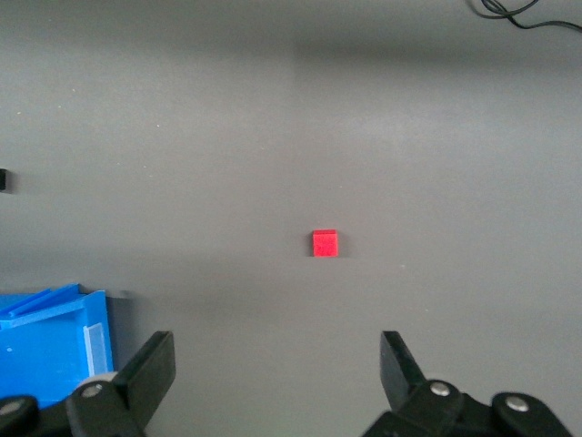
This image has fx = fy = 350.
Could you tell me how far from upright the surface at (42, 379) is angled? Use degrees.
90

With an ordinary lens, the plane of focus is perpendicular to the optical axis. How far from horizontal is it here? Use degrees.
9

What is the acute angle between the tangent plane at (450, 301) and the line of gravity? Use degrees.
90

